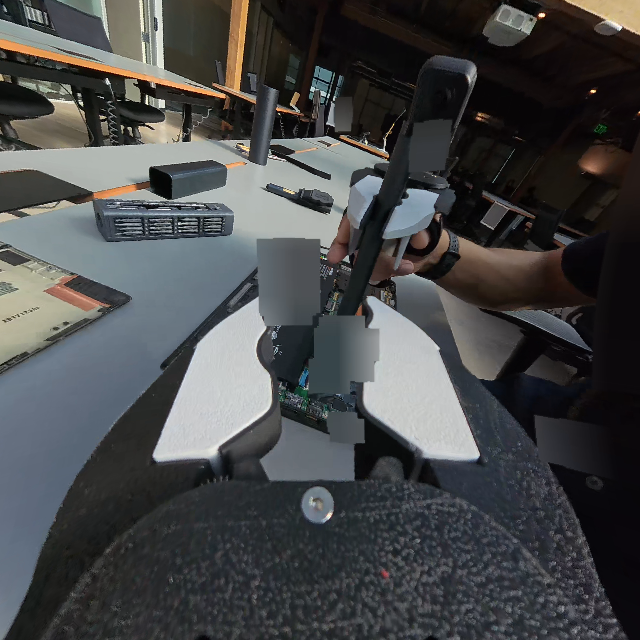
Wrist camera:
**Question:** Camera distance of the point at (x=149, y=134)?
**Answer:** 347.9 cm.

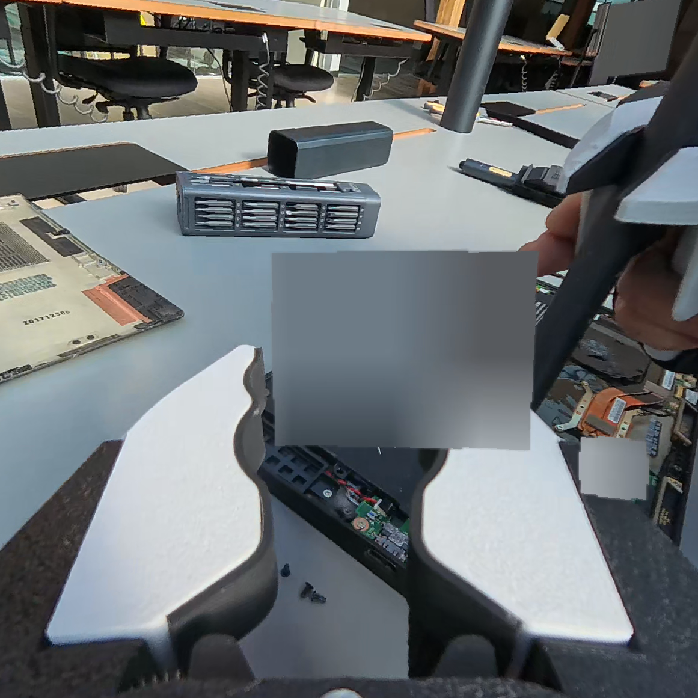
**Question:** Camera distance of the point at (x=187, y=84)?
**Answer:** 229.1 cm.

